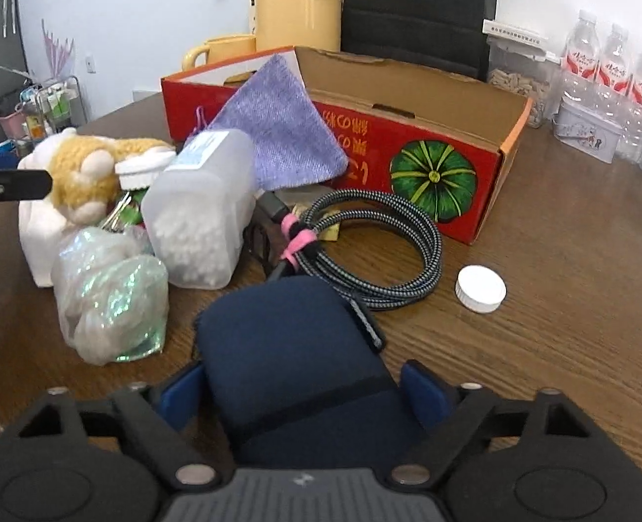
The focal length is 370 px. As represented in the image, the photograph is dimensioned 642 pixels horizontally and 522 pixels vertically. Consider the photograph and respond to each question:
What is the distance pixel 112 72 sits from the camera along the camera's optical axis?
119.1cm

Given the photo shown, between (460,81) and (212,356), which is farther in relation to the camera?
(460,81)

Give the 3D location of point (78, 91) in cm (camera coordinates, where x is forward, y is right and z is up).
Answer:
(137.8, -118.5, 86.4)

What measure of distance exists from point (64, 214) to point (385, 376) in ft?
0.752

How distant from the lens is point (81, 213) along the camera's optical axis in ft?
0.662

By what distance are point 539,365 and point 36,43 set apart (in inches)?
104.03

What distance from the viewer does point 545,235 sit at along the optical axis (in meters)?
0.254

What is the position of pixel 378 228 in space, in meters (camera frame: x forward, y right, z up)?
(0.246, 0.039, 0.022)

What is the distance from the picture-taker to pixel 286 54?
451 millimetres

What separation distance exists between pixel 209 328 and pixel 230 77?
14.24 inches

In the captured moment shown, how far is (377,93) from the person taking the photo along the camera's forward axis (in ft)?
1.439

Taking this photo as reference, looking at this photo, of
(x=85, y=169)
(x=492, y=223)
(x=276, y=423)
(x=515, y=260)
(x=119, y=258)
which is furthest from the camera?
(x=492, y=223)

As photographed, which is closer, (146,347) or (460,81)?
(146,347)

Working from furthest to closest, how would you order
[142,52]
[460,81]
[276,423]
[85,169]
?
[142,52]
[460,81]
[85,169]
[276,423]

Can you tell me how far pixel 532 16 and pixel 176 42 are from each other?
38.65 inches

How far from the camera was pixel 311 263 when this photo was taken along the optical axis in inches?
7.62

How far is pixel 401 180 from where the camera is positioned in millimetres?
237

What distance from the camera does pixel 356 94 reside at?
45.6 cm

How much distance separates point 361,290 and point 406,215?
7.0cm

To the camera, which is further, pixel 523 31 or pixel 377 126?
pixel 523 31

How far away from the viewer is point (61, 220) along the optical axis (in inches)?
8.57

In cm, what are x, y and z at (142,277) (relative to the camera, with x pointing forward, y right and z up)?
(14.7, -7.8, -0.7)

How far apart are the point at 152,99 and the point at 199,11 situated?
553mm
